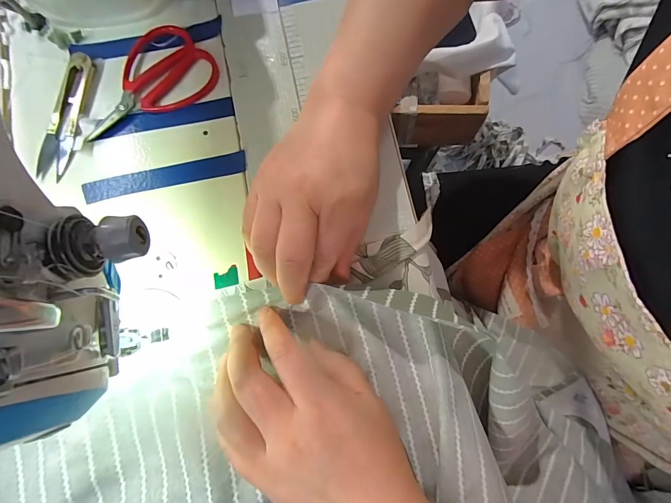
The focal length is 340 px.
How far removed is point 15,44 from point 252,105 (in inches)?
8.19

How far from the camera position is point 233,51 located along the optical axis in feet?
0.91

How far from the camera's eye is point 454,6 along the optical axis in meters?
0.26

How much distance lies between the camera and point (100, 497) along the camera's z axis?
219mm

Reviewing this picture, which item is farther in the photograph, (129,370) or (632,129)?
(129,370)

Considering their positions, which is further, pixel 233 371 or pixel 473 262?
pixel 473 262

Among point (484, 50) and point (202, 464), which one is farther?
point (484, 50)

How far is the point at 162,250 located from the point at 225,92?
0.14 meters

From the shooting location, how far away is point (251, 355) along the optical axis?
211 millimetres

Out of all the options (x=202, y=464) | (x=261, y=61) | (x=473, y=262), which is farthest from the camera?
(x=473, y=262)

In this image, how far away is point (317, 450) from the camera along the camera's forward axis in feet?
0.59

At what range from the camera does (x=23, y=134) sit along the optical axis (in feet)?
0.86

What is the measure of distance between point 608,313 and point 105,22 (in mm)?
447

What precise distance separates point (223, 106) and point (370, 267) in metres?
0.17

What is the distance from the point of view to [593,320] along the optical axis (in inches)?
9.58

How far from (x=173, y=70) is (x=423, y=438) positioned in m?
0.33

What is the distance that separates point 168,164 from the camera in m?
0.27

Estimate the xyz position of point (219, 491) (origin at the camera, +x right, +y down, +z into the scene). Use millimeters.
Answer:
(-72, 150, 211)

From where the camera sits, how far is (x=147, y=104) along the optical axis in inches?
10.56

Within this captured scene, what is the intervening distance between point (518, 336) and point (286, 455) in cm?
32.1

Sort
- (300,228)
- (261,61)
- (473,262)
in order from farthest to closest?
(473,262) → (261,61) → (300,228)

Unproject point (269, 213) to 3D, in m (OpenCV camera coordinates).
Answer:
(-0.038, -0.022, 0.197)

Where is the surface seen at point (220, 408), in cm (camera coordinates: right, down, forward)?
(-6.7, 9.2, 19.9)
